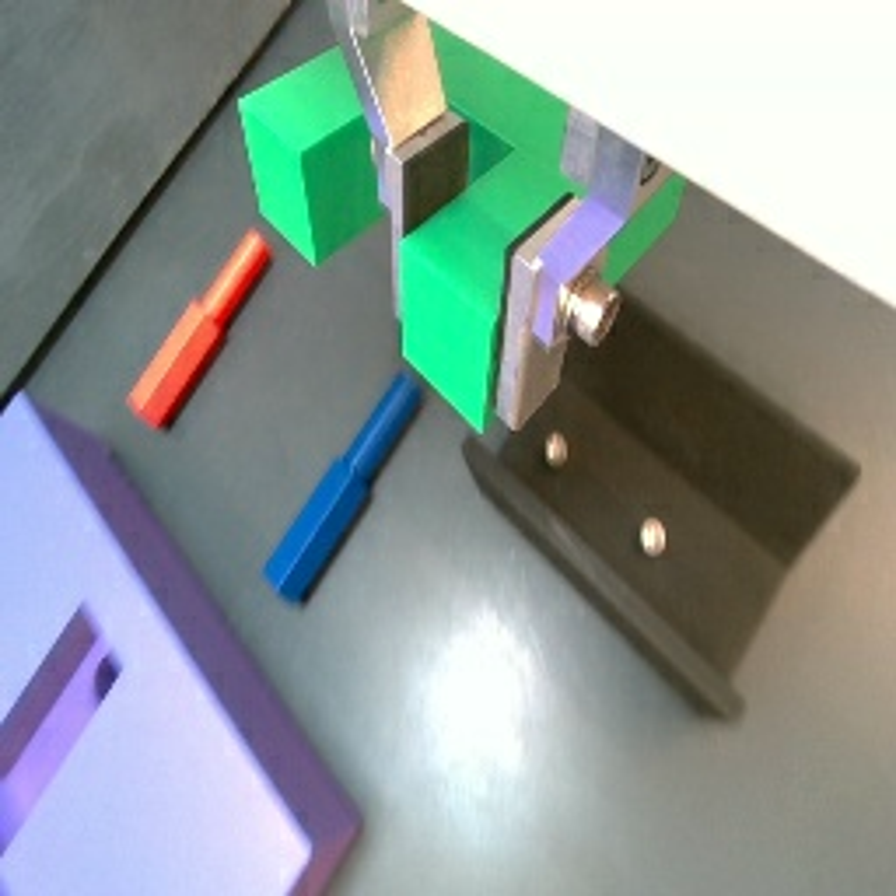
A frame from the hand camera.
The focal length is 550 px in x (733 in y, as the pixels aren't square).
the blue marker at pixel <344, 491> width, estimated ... 2.0 cm
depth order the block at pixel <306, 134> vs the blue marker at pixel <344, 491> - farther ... The blue marker
